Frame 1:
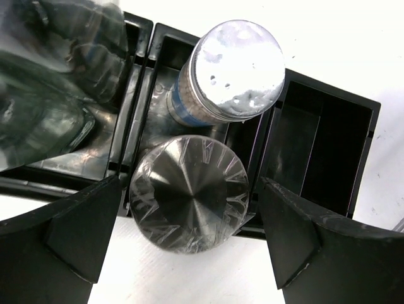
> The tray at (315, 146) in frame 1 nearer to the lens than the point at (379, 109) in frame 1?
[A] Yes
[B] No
B
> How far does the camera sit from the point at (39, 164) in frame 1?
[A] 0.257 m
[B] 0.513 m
A
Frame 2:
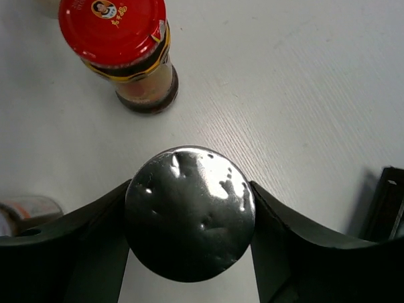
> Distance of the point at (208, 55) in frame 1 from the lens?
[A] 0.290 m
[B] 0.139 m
B
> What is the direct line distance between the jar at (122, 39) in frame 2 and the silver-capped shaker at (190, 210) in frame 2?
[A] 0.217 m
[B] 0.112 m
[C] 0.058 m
B
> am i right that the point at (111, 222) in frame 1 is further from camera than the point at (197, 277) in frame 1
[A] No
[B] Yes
A
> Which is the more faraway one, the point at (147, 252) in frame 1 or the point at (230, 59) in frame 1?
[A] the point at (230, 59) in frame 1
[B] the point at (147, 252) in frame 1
B
